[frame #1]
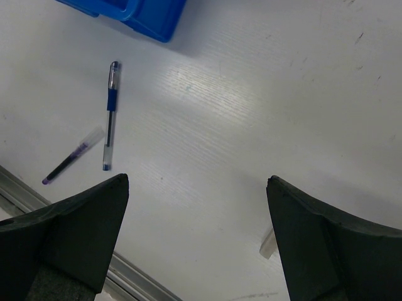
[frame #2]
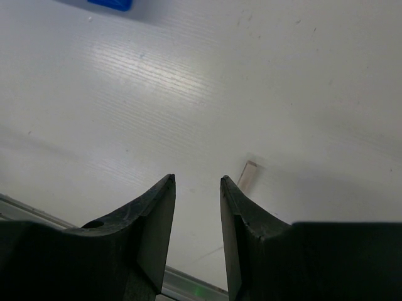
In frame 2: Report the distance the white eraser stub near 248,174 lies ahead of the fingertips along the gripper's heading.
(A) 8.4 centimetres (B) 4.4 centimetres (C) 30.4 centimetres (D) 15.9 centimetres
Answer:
A
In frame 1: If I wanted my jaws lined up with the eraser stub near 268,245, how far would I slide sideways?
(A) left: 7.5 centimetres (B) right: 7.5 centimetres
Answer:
B
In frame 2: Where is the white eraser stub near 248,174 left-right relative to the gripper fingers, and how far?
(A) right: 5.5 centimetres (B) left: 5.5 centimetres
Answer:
A
